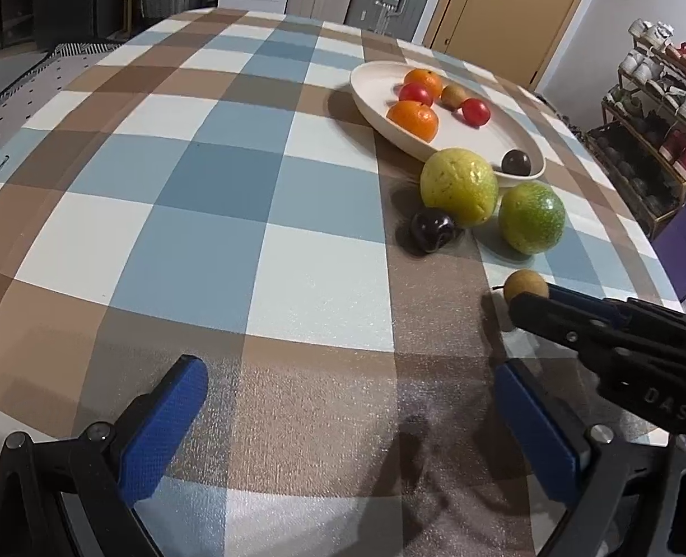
> How far from the camera would you say pixel (x=345, y=20) is?
Pixel (x=345, y=20) is at a depth of 1.35 m.
> depth of pixel (x=589, y=32)
The depth of pixel (x=589, y=32) is 1.46 m.
> What's the z-distance of pixel (x=158, y=79) from the camera?
The range from the camera to pixel (x=158, y=79) is 0.25 m.
